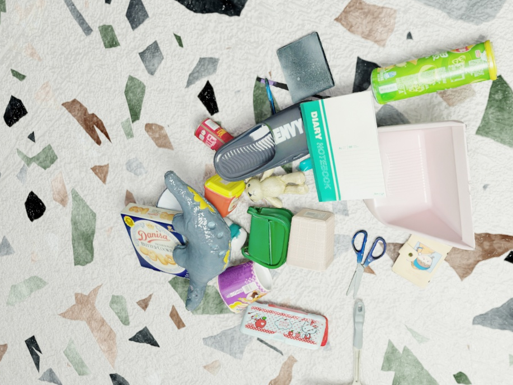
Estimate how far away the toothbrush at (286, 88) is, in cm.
108.0
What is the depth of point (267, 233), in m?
1.129
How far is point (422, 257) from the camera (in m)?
1.058
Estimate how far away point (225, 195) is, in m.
1.130
